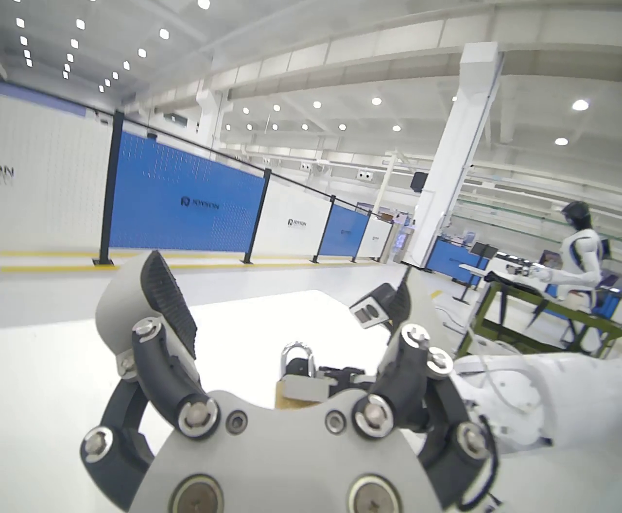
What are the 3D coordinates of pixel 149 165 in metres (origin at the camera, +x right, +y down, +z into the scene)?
(-1.160, -0.755, 1.821)

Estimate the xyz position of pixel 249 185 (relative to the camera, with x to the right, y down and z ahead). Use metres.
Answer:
(-0.499, -0.809, 2.549)

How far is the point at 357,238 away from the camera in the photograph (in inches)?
184.93

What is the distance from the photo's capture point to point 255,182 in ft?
8.50

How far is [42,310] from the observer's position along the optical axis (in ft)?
3.73

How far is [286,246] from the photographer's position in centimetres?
336.1

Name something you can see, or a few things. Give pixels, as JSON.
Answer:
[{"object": "padlock", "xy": [281, 396]}]

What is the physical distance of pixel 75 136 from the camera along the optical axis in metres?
1.44

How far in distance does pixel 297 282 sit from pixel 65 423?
8.306 feet

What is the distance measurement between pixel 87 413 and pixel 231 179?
236.9 centimetres

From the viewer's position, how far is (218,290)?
197.1 cm

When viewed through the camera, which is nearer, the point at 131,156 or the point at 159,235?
the point at 131,156

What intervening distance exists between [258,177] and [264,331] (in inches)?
92.64

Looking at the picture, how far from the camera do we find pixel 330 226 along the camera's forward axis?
12.790ft

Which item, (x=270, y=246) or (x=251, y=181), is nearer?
(x=251, y=181)

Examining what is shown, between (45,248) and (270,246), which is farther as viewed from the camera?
(270,246)

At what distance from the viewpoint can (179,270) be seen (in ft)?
6.82

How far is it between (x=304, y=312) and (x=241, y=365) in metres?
0.30
